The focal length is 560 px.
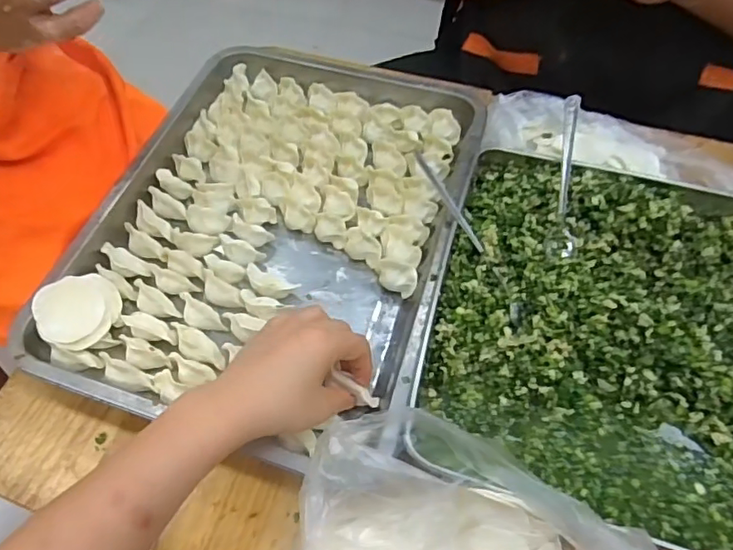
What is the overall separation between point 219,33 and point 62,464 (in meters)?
1.760

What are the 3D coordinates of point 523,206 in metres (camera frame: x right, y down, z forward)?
(0.148, -0.065, 0.587)

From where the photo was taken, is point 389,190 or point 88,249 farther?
point 389,190

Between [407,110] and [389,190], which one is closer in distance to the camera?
[389,190]

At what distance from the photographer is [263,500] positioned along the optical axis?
1.379ft

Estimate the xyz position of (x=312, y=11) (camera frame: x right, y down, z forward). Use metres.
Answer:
(-0.181, -0.824, 1.826)

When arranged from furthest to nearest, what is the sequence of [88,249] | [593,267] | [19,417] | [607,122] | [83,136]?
[607,122], [83,136], [593,267], [88,249], [19,417]

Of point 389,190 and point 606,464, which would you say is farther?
point 389,190

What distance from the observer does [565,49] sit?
767 millimetres

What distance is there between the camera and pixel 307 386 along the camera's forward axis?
15.62 inches

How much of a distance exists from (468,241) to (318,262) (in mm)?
142

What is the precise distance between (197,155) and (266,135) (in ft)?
0.265

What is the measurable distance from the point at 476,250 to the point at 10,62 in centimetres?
52.5

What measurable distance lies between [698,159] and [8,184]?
2.404 feet

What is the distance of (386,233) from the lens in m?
0.571

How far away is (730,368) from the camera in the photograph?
50.3 cm

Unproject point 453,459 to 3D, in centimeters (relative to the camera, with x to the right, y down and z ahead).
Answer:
(5.7, 12.7, 39.3)

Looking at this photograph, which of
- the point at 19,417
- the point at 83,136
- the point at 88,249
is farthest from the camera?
the point at 83,136

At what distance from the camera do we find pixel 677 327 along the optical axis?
48.2cm

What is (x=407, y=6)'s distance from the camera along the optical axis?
5.825ft

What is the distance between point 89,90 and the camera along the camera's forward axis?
64.2cm

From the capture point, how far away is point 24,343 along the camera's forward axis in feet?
1.419

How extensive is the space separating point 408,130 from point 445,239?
18.7cm
